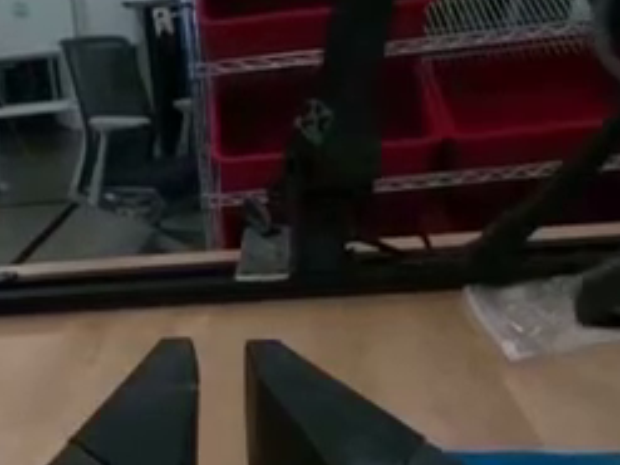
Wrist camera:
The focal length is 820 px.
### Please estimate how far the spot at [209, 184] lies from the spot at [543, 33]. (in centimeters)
The distance is about 89.3 cm.

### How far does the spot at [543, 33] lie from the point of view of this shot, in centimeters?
That's 213.2 cm.

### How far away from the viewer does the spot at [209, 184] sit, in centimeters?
Approximately 209.6 cm.

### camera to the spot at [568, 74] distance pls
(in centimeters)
221.7 cm.

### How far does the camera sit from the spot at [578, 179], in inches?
Approximately 29.6 in.

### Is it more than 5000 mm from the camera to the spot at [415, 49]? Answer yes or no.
no

